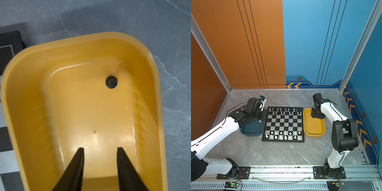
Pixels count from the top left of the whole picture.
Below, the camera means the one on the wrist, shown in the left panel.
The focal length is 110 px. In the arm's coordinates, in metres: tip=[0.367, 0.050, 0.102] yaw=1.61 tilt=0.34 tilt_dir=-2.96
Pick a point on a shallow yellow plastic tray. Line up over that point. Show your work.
Shallow yellow plastic tray: at (83, 106)
Spot straight below the gripper: (101, 116)
Offset right in the picture ≈ -0.029 m
Offset up in the picture ≈ 0.016 m
Picture right, in the arm's axes = (cos(yaw), sin(yaw)) = (cos(1.61), sin(1.61)) = (-0.039, 0.999)
Picture up, in the arm's axes = (-sin(yaw), cos(yaw)) = (-0.999, -0.039)
Move = offset right × picture right + offset up × picture up = -0.029 × (-0.039, 0.999) + 0.016 × (-0.999, -0.039) = (-0.015, -0.030) m
Goal = tip + move = (0.367, 0.050) + (-0.015, -0.030) = (0.352, 0.020) m
Length of the move = √((-0.015)² + (-0.030)²) = 0.034 m
Lined up already (within 0.02 m)? 0.034 ≥ 0.02, so no
